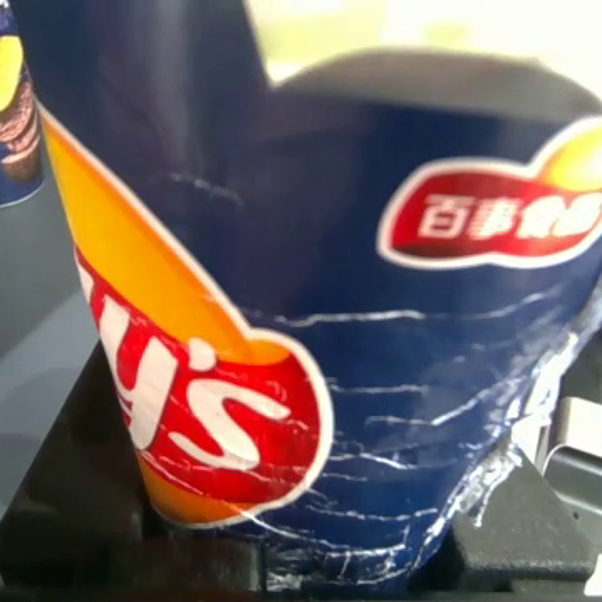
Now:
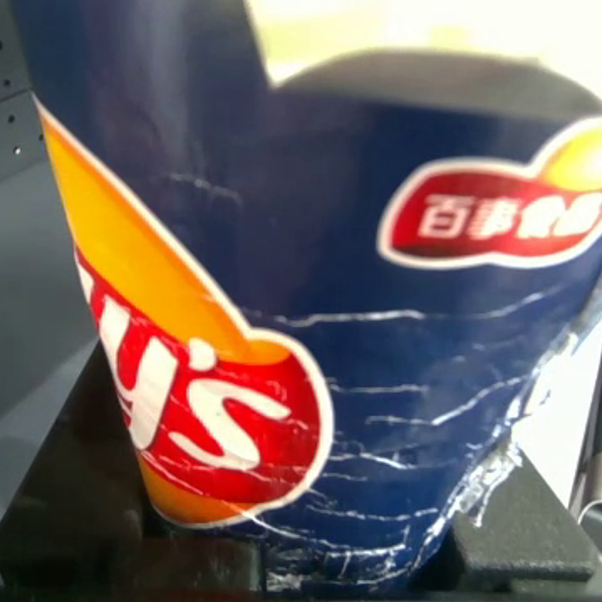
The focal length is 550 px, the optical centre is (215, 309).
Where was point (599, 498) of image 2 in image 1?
[563, 441]
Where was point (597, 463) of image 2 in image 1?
[561, 408]
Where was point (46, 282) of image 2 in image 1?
out of view
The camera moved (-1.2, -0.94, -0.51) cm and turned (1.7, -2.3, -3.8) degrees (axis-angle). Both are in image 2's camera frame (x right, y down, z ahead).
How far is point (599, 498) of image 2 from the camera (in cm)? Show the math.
Same point in image 1: (563, 441)
Lens distortion: too large to triangulate
Depth ≈ 37.6 cm
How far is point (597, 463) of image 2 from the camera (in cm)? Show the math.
Same point in image 1: (561, 408)
Lens distortion: too large to triangulate
Depth ≈ 40.4 cm
